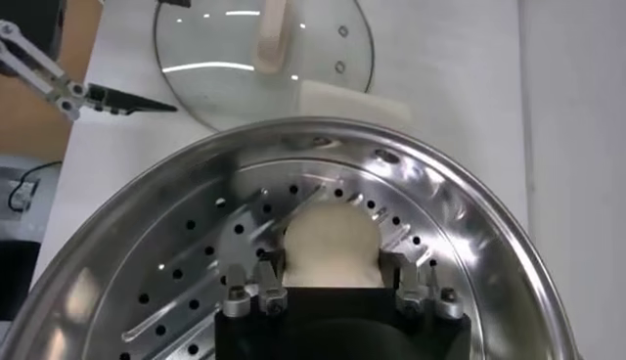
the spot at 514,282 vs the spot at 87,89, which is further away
spot at 87,89
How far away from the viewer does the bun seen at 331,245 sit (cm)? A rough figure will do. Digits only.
23
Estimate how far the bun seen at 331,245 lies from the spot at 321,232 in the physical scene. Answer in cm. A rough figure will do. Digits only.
1
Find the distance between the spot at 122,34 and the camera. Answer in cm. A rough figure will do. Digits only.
38
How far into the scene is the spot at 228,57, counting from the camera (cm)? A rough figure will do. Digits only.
40
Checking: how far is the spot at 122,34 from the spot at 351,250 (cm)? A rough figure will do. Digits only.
38
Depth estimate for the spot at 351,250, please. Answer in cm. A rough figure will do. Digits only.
23
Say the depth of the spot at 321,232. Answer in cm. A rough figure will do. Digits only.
23
